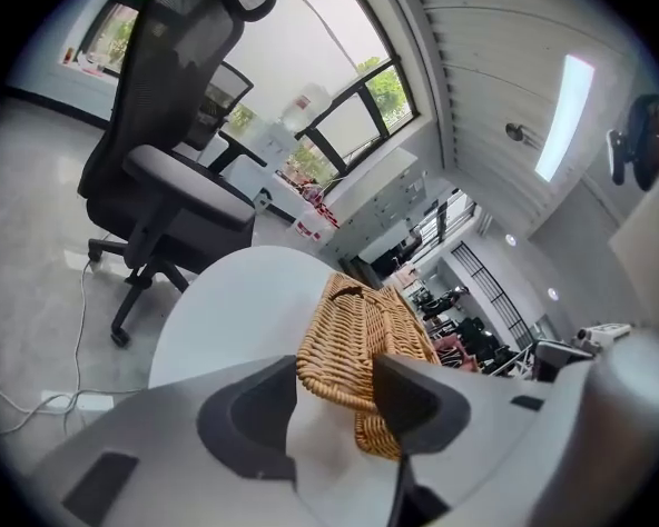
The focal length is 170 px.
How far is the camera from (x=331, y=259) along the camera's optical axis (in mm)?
2693

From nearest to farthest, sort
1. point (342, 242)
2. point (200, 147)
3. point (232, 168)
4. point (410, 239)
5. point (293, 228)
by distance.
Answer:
point (200, 147), point (232, 168), point (293, 228), point (342, 242), point (410, 239)

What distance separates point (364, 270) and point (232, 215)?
2.894m

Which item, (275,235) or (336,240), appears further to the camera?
(336,240)

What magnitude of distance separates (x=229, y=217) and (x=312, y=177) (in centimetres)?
243.9

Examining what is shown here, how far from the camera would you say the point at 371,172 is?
2.208 meters

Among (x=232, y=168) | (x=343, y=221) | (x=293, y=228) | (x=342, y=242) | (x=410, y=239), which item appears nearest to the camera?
(x=232, y=168)

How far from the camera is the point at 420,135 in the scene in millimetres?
2034

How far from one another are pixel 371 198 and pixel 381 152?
83.7 centimetres

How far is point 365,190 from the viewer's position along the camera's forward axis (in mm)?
2181

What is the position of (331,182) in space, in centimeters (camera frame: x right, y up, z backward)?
(2.3, 127.9, -253.0)

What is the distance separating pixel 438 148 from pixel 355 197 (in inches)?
74.62

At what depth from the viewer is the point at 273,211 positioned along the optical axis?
2.114 meters

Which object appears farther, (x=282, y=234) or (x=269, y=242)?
(x=282, y=234)

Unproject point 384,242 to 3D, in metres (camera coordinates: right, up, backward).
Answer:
(1.018, 0.387, -3.018)

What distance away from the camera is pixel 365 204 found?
213.5cm

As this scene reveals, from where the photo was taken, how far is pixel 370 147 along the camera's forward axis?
2273mm

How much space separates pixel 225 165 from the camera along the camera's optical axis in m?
0.626

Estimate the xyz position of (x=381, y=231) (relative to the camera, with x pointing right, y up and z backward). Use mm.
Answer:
(876, 545, -2766)

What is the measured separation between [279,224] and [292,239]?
0.310 meters

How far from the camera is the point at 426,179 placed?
112.18 inches

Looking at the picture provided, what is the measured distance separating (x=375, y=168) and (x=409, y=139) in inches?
28.21

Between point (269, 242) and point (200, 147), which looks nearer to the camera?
point (200, 147)
